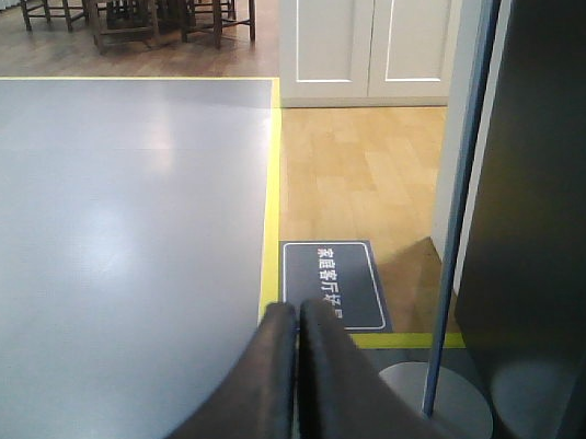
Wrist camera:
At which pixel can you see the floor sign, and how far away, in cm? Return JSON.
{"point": [331, 282], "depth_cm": 159}
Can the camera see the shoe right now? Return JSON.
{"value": false}
